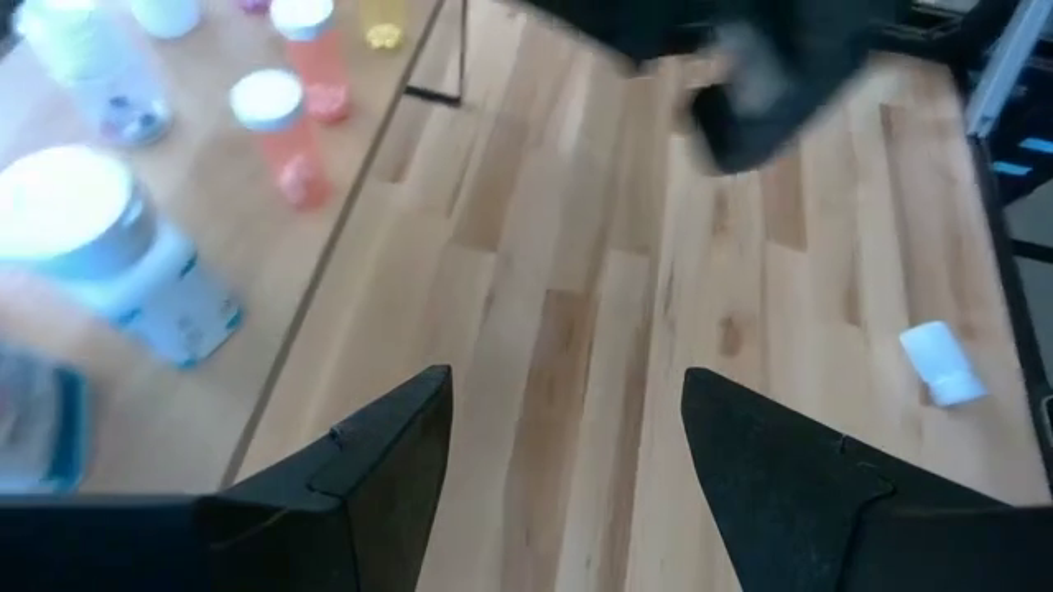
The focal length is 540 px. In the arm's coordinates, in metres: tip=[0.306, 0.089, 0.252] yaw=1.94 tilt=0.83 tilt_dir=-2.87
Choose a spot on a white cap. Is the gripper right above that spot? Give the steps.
White cap: pixel (269, 91)
Where the gripper would land: (502, 518)
Error right in the image ~ -0.110 m
Error up in the image ~ 0.136 m
Image right, in the arm's axes = (cos(yaw), sin(yaw)) = (cos(1.94), sin(1.94)) = (-0.361, 0.933)
Image up, in the arm's axes = (-sin(yaw), cos(yaw)) = (-0.933, -0.361)
Move = error right * image right + error up * image up = -0.110 * (-0.361, 0.933) + 0.136 * (-0.933, -0.361) = (-0.087, -0.152) m
New position = tip + move = (0.306, 0.089) + (-0.087, -0.152) = (0.219, -0.063) m
Length of the move = sqrt((-0.087)**2 + (-0.152)**2) = 0.175 m
Lined up (within 0.02 m)? 0.175 >= 0.02, so no
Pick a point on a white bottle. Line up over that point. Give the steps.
White bottle: pixel (86, 232)
Where the gripper would land: (502, 518)
Error right in the image ~ -0.138 m
Error up in the image ~ 0.054 m
Image right, in the arm's axes = (cos(yaw), sin(yaw)) = (cos(1.94), sin(1.94)) = (-0.361, 0.933)
Image up, in the arm's axes = (-sin(yaw), cos(yaw)) = (-0.933, -0.361)
Move = error right * image right + error up * image up = -0.138 * (-0.361, 0.933) + 0.054 * (-0.933, -0.361) = (-0.001, -0.148) m
New position = tip + move = (0.306, 0.089) + (-0.001, -0.148) = (0.305, -0.059) m
Length of the move = sqrt((-0.001)**2 + (-0.148)**2) = 0.148 m
Already lined up (within 0.02 m)? 0.148 >= 0.02, so no
